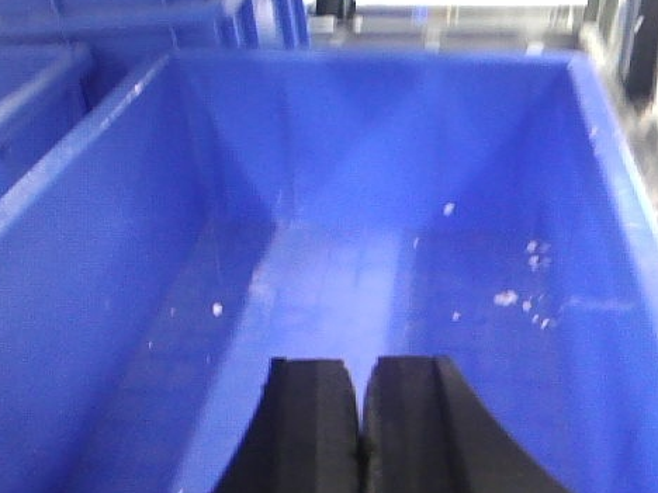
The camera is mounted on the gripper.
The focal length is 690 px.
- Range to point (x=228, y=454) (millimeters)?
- 451 millimeters
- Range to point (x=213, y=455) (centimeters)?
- 45.0 centimeters
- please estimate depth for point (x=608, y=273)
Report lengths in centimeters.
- 37.2 centimeters
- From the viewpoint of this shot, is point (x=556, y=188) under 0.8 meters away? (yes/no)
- yes
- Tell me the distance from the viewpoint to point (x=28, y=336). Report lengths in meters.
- 0.398 meters
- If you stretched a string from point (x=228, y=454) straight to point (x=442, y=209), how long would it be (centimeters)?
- 28.4 centimeters
